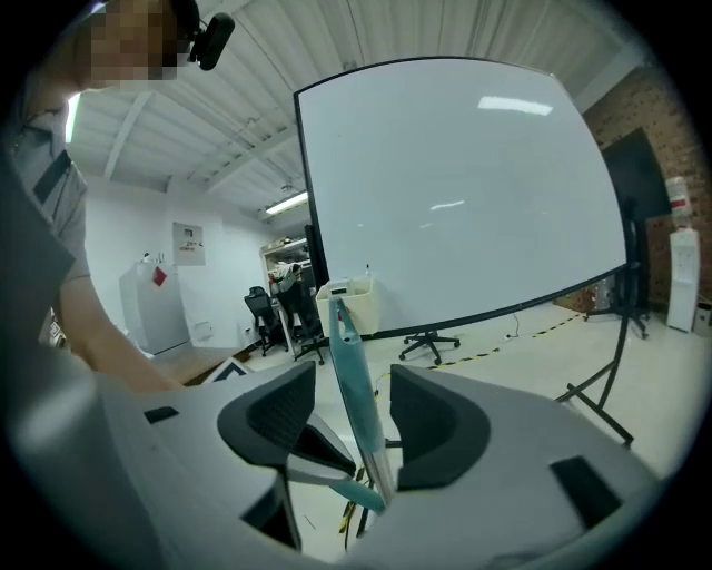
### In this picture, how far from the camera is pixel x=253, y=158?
1662 millimetres

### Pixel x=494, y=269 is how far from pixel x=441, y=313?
170 millimetres

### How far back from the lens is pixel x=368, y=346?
2160 millimetres

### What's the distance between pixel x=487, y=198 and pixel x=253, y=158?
2478 millimetres

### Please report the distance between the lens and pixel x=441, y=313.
372 millimetres

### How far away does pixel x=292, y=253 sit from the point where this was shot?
3565 millimetres

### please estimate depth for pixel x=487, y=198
316 millimetres

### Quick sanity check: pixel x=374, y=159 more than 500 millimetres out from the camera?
no

